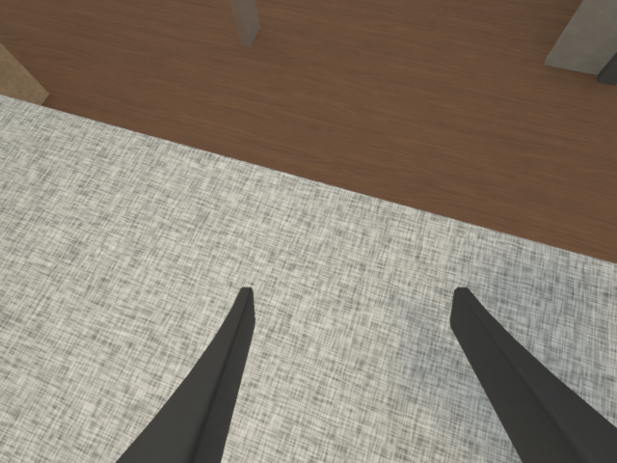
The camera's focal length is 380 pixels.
Guess how far point column 63, row 299 is from the lens. Say it as you would aloud.
Thirty-six centimetres.
Which is the far one, point column 422, row 179 or point column 27, row 449?
Point column 422, row 179.
Quick one: depth of point column 574, row 211? Say it as you would aloud.
One hundred twenty-eight centimetres.
What's the depth to point column 70, row 394? Say it as you would aloud.
Thirty-two centimetres.
What's the z-distance of point column 507, row 113 from the camera? Say it as you would aloud.
One hundred forty-five centimetres.
From where this photo was taken, how far away is point column 157, row 30? Say it as you would aloud.
One hundred seventy-five centimetres.
How far apart, point to point, are point column 507, row 113 and point column 157, row 30? Say it as you would aloud.
One hundred fifty-seven centimetres.
